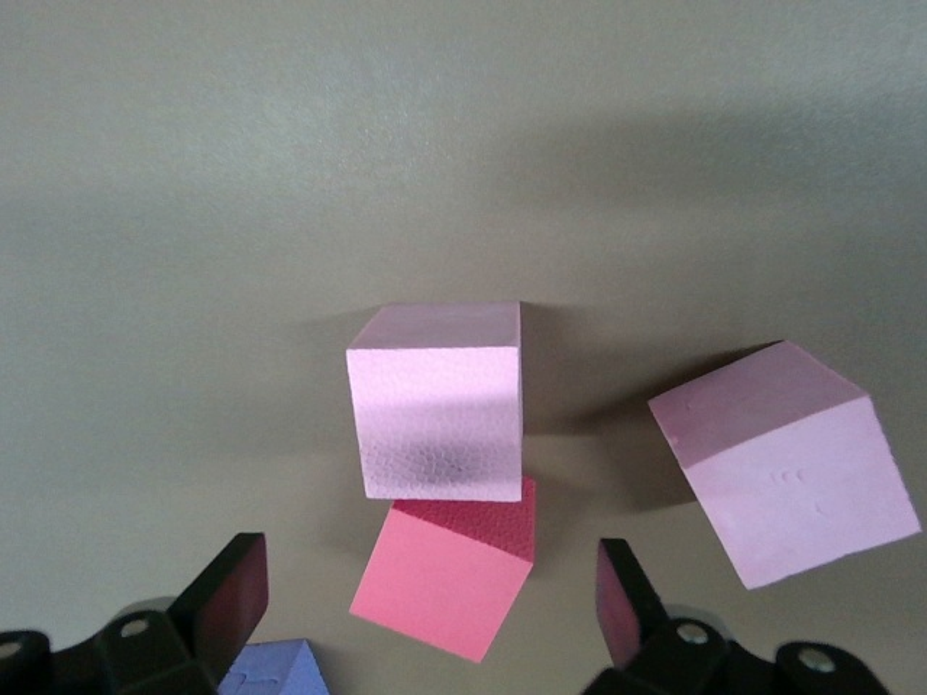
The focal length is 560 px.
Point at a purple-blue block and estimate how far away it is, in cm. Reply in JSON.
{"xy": [271, 666], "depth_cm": 31.1}
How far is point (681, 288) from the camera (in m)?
0.234
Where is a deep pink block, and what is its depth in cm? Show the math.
Pixel: (449, 565)
Edge pixels: (384, 525), (525, 579)
Apparent size = sqrt((525 - 384)^2 + (579 - 525)^2) = 151 px
Actual size ≈ 6.0 cm
Depth = focal length * actual size / apparent size = 560 * 6.0 / 151 = 22.3 cm
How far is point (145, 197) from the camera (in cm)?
24.2
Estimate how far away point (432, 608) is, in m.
0.232
